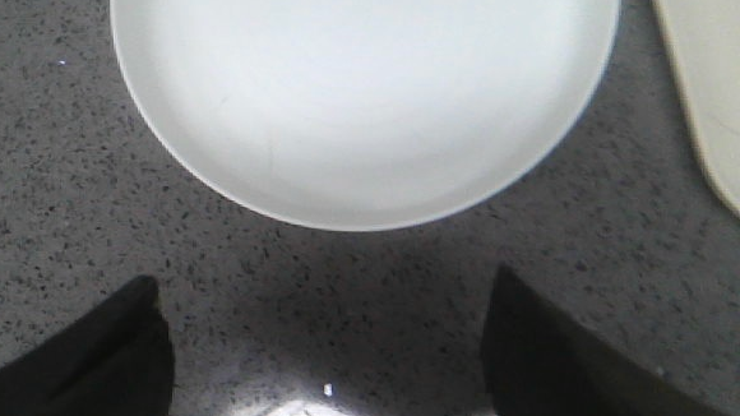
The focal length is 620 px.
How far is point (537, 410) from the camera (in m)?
0.097
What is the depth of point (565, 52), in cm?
22.7
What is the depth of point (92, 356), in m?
0.086
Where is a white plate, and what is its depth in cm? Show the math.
Location: (355, 65)
Opposite edges: (121, 66), (602, 66)
Size in pixels = 602 - 121 = 481 px
Real size ≈ 17.2 cm
Distance from the camera = focal length * real size / size in pixels = 620 * 17.2 / 481 = 22.2 cm
